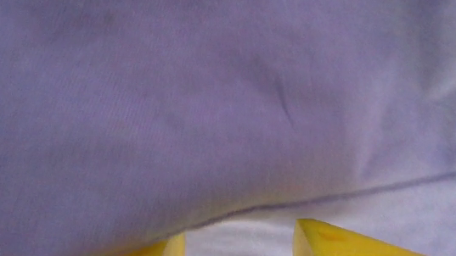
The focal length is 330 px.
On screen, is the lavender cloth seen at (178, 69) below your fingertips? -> no
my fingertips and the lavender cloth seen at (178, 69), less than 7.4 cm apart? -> yes
